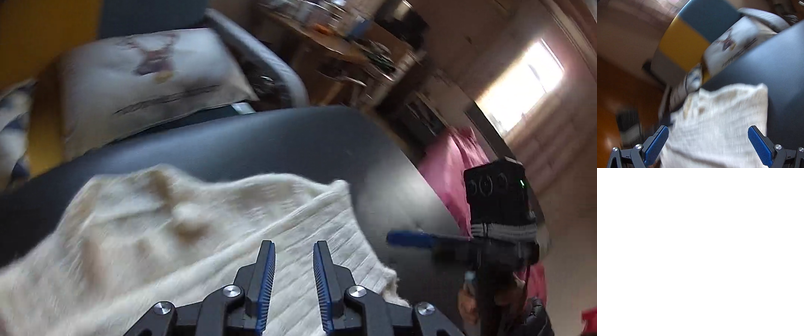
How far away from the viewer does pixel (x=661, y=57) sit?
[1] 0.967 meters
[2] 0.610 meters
1
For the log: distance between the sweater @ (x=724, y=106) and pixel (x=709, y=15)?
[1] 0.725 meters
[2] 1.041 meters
1
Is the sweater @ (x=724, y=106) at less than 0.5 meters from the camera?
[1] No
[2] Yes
2
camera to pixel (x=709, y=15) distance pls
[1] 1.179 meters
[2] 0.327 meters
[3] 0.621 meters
3
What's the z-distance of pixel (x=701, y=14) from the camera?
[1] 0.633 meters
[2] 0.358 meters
1
